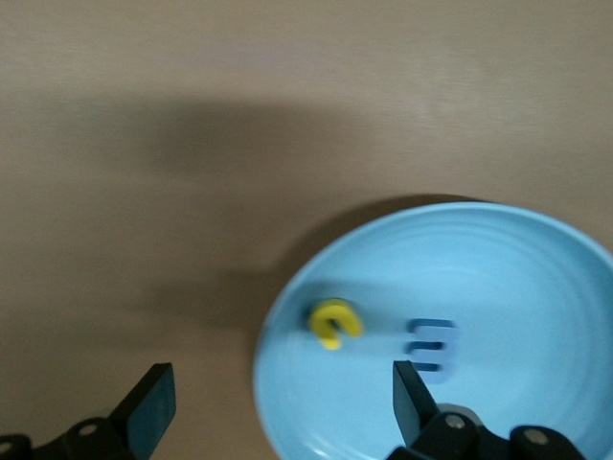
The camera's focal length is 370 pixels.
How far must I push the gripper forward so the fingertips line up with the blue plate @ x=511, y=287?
~1.2 in
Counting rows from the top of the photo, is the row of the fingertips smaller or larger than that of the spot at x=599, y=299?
larger
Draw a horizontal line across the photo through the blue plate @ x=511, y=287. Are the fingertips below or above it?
below
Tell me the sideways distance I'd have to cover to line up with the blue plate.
4.6 in right
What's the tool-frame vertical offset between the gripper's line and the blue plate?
1.1 in up
